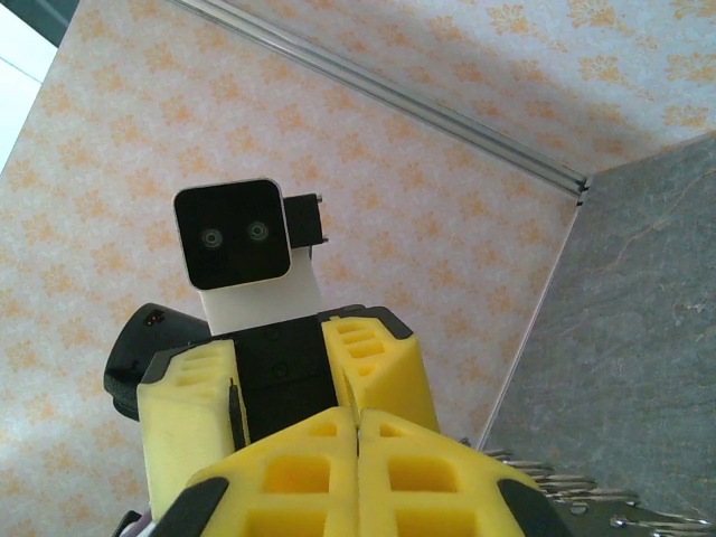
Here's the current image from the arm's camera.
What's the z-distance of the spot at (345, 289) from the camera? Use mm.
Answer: 797
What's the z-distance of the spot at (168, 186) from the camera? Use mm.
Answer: 764
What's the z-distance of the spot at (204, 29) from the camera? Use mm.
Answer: 764
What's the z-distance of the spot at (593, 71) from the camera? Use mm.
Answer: 526
